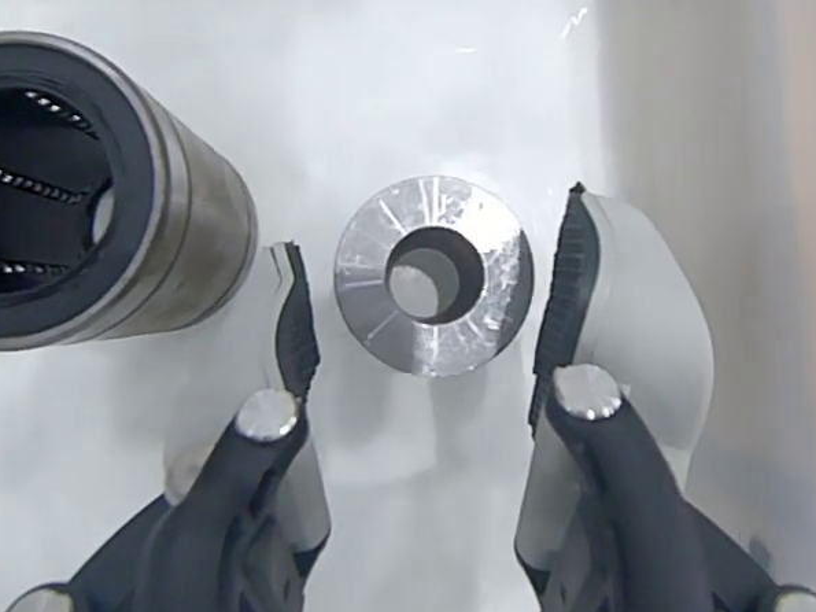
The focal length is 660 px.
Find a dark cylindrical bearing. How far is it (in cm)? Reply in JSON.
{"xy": [29, 201], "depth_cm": 13.7}
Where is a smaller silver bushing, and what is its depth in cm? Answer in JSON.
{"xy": [431, 276], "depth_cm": 12.3}
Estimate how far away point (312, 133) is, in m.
0.176
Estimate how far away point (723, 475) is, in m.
0.140
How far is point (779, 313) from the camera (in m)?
0.117
